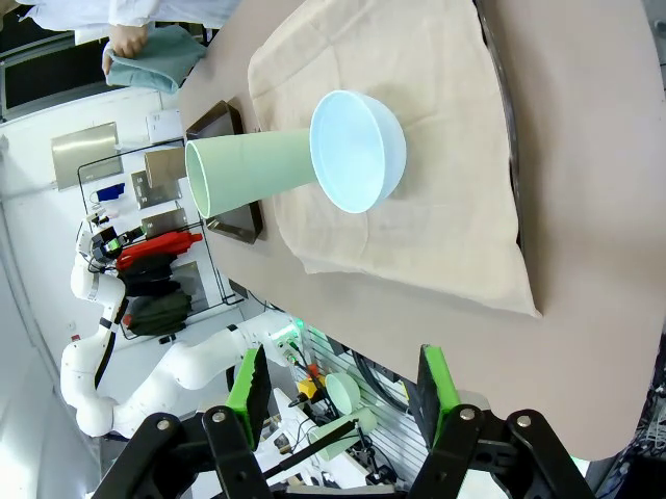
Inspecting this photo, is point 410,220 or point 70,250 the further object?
point 70,250

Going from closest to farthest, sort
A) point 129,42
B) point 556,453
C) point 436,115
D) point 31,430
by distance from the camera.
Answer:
point 556,453 → point 436,115 → point 129,42 → point 31,430

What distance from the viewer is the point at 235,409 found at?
0.343 ft

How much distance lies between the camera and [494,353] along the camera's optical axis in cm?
33.4

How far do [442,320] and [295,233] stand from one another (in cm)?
26.5

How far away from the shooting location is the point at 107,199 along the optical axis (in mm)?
3595

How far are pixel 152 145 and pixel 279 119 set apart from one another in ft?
12.70

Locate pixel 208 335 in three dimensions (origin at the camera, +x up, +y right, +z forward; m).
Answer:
(-0.995, -1.606, 4.614)

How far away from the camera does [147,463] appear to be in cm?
8.0

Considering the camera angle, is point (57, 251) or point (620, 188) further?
point (57, 251)

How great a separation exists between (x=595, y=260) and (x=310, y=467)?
1382 millimetres

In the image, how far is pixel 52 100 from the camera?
304.5 cm

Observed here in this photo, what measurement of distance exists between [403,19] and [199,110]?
0.75m

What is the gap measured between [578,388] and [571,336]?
1.98 inches

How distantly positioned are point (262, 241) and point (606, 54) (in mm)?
672

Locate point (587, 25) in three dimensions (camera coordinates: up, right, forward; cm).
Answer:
(15.0, 16.3, 17.1)

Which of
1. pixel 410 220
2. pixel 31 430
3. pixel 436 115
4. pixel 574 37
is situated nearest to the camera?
pixel 574 37

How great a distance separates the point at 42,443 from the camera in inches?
104.76

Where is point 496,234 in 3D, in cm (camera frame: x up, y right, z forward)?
(1.8, 12.7, 27.8)

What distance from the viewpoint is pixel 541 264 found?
0.27m

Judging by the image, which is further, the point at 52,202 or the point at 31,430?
the point at 52,202

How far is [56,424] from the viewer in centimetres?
312.8

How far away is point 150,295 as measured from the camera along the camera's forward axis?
4074mm
